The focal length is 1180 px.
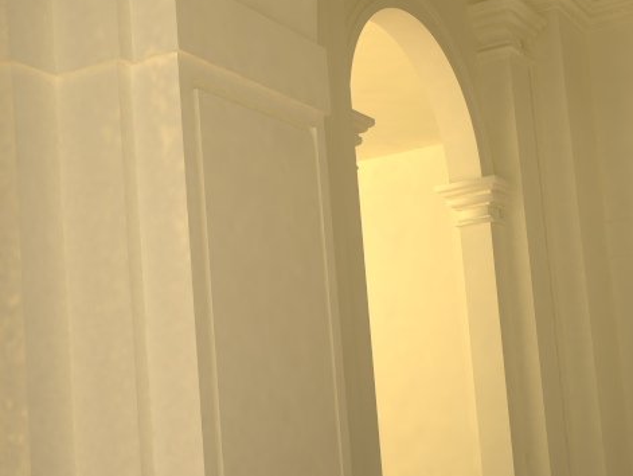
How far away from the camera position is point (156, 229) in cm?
603

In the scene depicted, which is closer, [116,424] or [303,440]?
[116,424]

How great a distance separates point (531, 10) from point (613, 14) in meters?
1.49

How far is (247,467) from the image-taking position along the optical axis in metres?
6.00

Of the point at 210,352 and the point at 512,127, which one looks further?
the point at 512,127

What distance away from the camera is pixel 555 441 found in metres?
12.0

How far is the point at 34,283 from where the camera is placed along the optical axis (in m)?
5.97

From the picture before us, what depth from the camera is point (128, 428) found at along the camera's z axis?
19.2 ft

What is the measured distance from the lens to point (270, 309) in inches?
253

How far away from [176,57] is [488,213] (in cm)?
651

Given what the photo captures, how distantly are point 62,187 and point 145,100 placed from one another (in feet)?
2.05

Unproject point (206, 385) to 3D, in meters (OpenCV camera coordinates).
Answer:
(-0.53, 0.72, 5.83)

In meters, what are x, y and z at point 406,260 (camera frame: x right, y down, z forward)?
(1.53, 0.38, 19.97)

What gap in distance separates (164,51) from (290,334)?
164 centimetres

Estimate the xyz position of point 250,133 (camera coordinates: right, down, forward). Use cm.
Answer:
(-35, -56, 655)

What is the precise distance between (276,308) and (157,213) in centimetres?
87

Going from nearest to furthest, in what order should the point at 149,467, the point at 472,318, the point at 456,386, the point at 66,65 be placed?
the point at 149,467, the point at 66,65, the point at 472,318, the point at 456,386

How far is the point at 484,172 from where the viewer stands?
1213 cm

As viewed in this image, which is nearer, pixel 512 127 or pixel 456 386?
pixel 512 127

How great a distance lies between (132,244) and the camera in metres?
6.02

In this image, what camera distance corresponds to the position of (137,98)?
20.3 ft

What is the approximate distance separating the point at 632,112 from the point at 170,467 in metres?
9.29

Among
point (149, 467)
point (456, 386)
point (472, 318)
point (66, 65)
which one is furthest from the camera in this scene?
point (456, 386)
